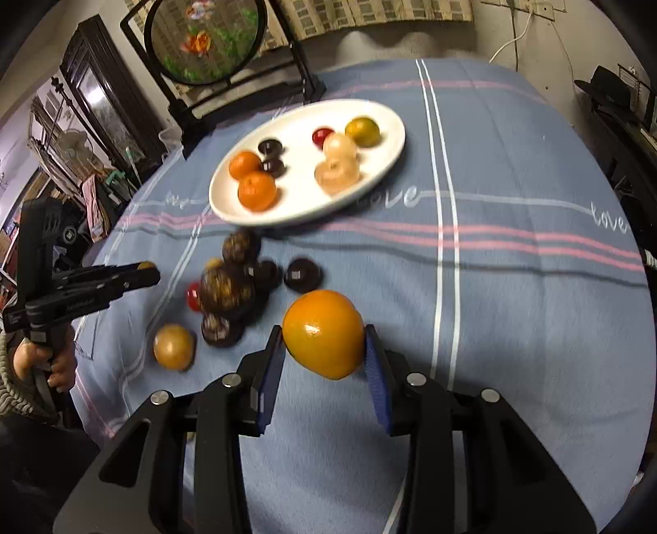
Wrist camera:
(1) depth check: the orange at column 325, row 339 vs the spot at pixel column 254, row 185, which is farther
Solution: The spot at pixel column 254, row 185.
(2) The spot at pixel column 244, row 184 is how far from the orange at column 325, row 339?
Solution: Roughly 8.6 inches.
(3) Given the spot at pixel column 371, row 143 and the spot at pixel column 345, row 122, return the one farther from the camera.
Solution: The spot at pixel column 345, row 122.
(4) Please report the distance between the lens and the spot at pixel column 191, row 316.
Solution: Roughly 9.5 inches.
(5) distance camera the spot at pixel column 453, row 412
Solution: Roughly 2.5 inches.
